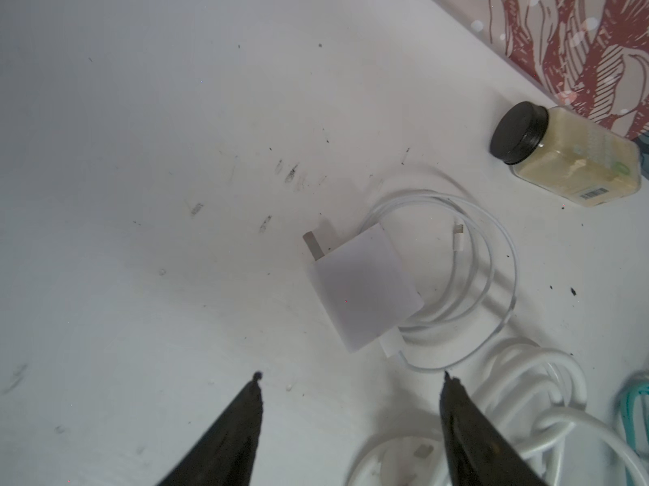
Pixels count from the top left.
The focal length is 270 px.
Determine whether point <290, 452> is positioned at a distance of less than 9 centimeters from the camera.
No
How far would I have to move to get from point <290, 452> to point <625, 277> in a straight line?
30.5 centimeters
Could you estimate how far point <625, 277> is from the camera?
22.1 centimeters
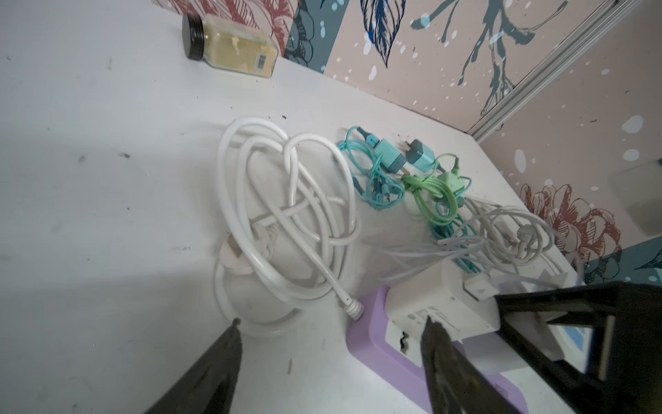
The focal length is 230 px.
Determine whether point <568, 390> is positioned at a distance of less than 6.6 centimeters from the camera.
No
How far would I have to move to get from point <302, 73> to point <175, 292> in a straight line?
37.2 centimeters
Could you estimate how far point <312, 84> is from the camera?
40.1 centimeters
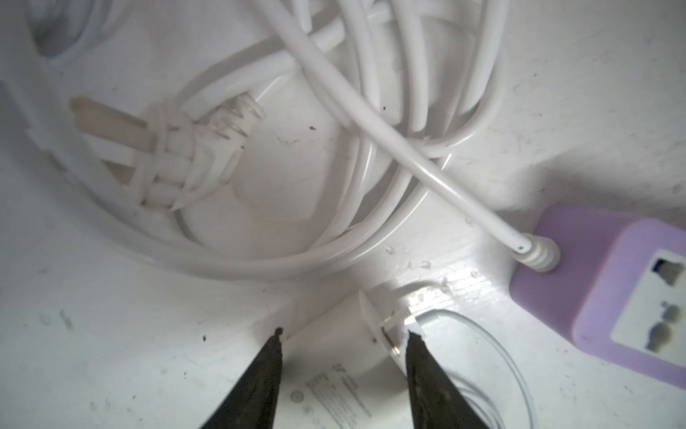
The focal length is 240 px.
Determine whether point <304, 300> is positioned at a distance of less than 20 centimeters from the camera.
Yes
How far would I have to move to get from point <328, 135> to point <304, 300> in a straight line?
7.2 centimeters
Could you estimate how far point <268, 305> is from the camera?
11.6 centimeters
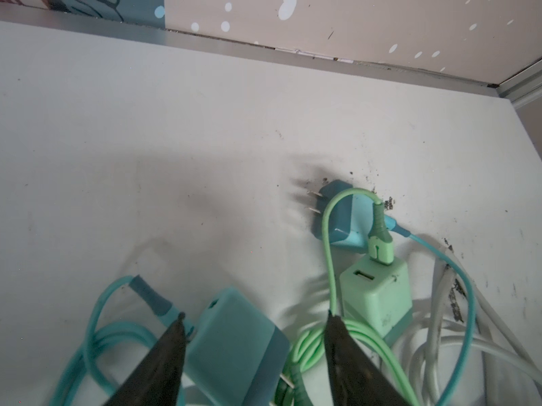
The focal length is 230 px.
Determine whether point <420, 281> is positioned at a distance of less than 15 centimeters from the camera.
No
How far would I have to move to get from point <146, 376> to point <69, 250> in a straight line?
9.5 centimeters
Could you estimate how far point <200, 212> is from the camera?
15.0 centimeters
